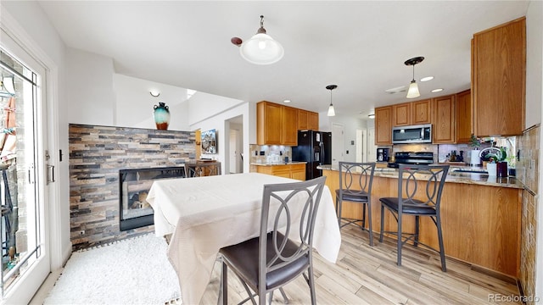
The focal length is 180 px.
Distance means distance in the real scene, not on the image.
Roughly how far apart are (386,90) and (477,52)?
5.67ft

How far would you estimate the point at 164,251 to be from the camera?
2.02 m

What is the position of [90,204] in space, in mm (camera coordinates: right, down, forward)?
(-2095, 603, 2096)

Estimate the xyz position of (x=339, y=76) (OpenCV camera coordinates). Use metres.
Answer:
(1.06, -1.18, 2.81)

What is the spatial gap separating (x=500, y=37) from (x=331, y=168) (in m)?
2.08

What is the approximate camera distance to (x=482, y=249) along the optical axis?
5.58 ft

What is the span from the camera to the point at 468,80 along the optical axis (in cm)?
292

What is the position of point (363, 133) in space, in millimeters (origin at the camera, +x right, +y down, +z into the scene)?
(3498, -725, 6887)

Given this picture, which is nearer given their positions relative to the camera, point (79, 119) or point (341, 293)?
point (341, 293)

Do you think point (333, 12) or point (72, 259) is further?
point (72, 259)

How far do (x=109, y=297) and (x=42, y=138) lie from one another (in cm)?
141

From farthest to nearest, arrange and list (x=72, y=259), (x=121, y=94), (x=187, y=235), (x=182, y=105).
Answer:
(x=182, y=105), (x=121, y=94), (x=72, y=259), (x=187, y=235)

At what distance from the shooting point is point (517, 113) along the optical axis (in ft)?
4.83

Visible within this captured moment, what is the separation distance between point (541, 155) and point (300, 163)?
385 centimetres

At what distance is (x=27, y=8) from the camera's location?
1267 millimetres

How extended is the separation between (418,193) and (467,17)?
1715 millimetres

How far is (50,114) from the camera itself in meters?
1.61

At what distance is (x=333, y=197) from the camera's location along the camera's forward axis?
3174 millimetres

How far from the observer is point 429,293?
1429mm

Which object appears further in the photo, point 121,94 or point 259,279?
point 121,94

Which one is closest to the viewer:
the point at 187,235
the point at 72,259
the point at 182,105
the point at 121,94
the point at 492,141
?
the point at 187,235

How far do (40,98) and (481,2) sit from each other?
3.60 metres

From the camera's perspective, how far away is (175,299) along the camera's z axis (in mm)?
1378
